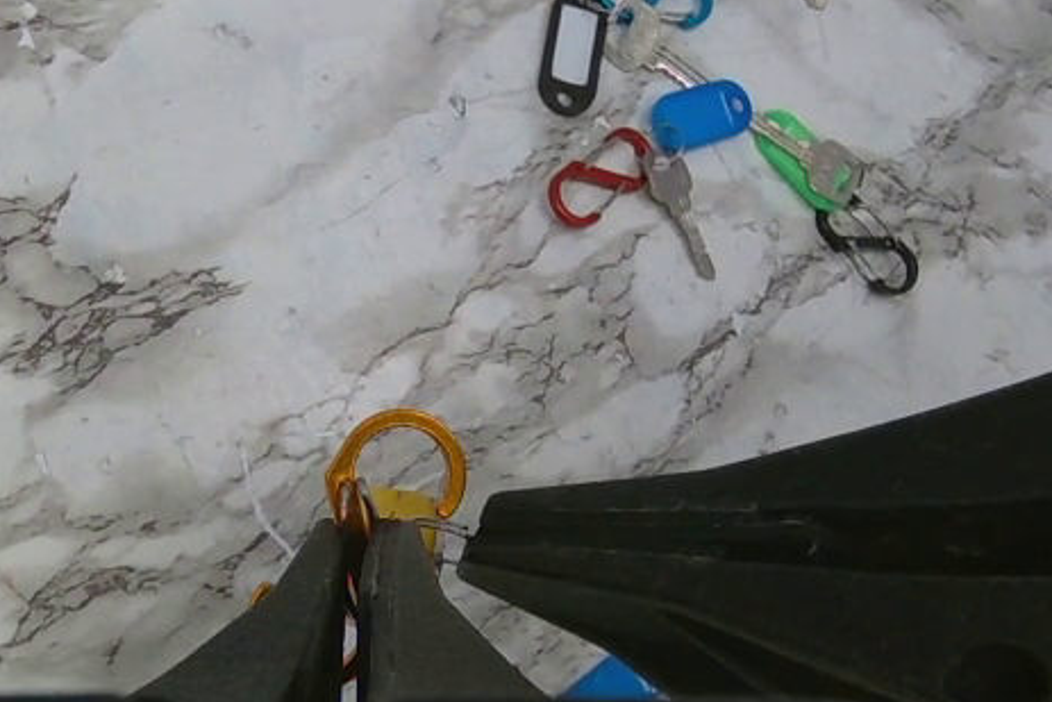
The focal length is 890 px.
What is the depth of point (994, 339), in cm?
38.3
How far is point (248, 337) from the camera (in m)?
0.275
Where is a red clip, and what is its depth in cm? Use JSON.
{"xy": [582, 169], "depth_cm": 31.6}
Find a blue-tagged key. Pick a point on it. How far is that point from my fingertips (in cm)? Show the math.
Where the fingertips would meet: at (362, 541), depth ≈ 14.9 cm
Blue-tagged key: at (698, 117), depth ≈ 33.5 cm
Ahead = object depth − fingertip depth = 33.5 − 14.9 = 18.6 cm
Right of the fingertips ≈ 11.8 cm
Down from the fingertips ≈ -13.7 cm
Straight-line distance = √(ahead² + right² + down²) = √(18.6² + 11.8² + (-13.7)²) = 25.9 cm
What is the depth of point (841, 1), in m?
0.378
